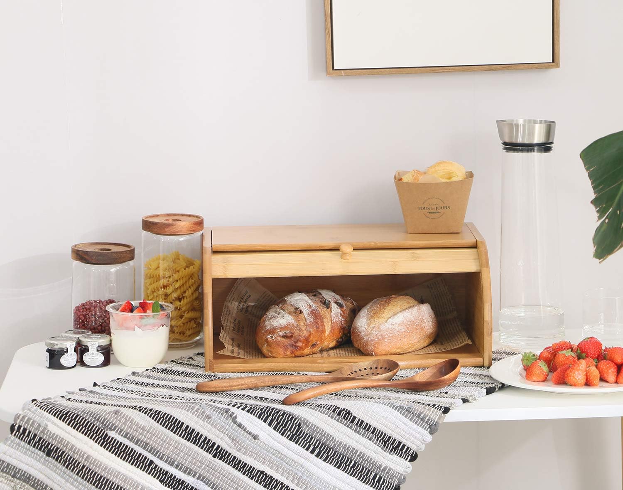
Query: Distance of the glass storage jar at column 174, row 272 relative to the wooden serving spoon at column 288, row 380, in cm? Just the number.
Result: 25.7
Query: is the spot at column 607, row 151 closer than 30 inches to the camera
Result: No
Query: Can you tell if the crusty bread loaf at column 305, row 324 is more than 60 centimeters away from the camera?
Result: Yes
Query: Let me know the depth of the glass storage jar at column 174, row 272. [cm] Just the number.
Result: 148.3
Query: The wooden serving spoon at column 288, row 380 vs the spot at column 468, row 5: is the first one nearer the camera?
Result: Yes
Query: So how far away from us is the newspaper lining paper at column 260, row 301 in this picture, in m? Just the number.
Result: 1.539
